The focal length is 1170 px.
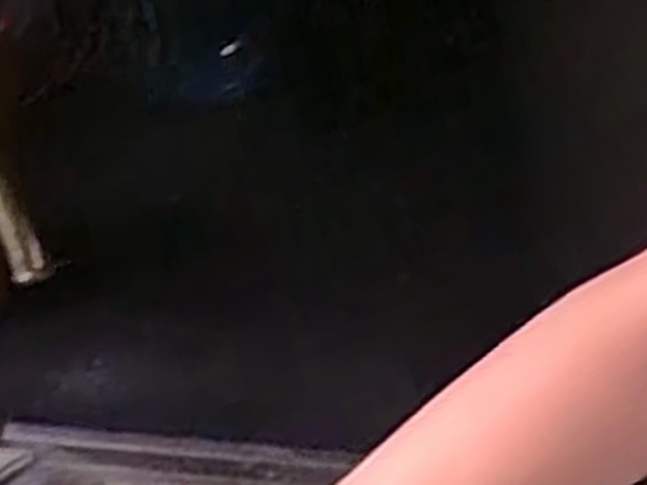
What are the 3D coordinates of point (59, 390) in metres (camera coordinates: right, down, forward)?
(-0.199, 0.112, 0.867)

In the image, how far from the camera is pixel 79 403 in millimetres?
877

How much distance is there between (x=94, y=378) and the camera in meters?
0.883

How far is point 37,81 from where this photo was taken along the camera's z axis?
928 mm

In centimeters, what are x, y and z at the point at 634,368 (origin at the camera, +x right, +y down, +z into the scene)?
(11.4, 4.7, 45.3)

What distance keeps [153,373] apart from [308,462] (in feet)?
0.572

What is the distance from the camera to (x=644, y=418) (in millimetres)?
458

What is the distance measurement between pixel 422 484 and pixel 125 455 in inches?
14.55

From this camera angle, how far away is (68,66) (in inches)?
38.18

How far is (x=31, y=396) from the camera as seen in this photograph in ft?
2.798

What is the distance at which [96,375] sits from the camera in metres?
0.885

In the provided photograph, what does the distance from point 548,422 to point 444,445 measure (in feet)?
0.132

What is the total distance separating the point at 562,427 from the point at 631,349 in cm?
3.9

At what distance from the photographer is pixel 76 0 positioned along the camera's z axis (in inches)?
39.09

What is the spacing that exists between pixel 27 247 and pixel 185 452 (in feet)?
0.992

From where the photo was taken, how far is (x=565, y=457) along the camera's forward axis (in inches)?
18.21

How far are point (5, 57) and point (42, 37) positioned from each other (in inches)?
2.48

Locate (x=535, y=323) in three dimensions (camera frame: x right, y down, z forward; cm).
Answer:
(8.3, 3.2, 48.2)
